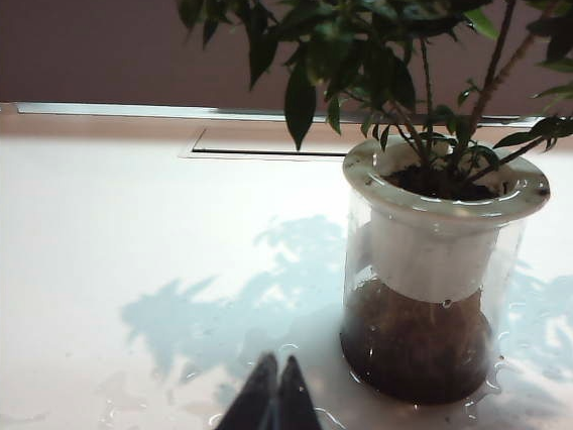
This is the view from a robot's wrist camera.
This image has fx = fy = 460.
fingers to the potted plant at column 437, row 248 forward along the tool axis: 13 cm
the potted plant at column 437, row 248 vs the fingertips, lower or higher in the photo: higher
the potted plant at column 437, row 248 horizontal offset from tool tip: right by 7 cm
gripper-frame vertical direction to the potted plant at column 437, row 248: down
